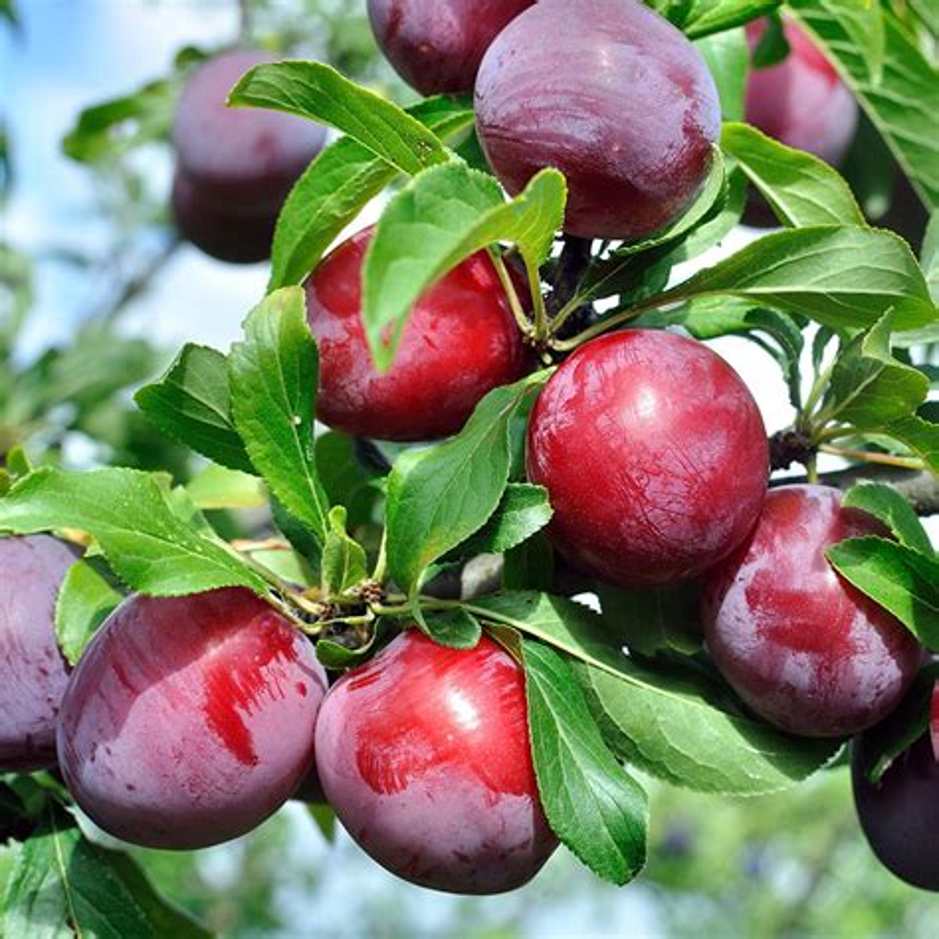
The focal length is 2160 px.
Verify: width of the dark purple plum at pixel (191, 720) > 8.9 centimetres? -> No.
How far off is the leaf at pixel (662, 704) from whoever took this picture? Answer in centimeters. -> 39.5
Range to the leaf stem at pixel (872, 456)? Answer in centimeters. -> 44.0
